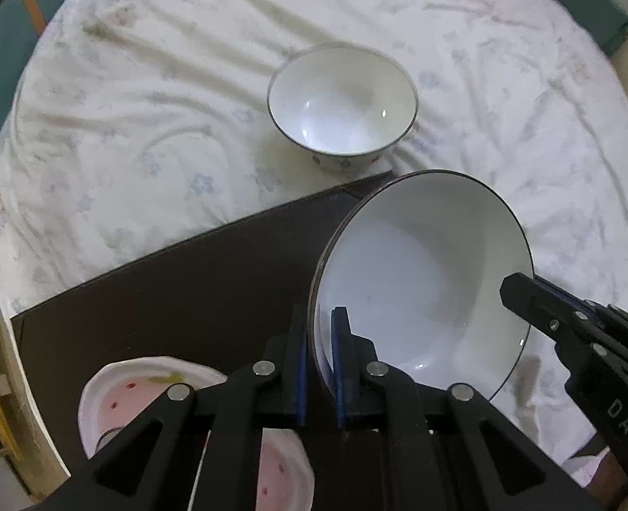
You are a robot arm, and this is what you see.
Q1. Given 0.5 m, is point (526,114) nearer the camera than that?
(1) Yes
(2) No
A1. 1

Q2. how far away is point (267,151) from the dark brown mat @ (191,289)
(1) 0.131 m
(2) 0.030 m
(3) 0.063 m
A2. 1

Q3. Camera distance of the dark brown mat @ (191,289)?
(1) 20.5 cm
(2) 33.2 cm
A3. 1

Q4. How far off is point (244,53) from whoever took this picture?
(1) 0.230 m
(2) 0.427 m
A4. 1

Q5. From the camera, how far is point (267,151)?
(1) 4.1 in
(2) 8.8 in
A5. 2

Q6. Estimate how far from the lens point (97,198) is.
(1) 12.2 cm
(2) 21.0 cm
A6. 2

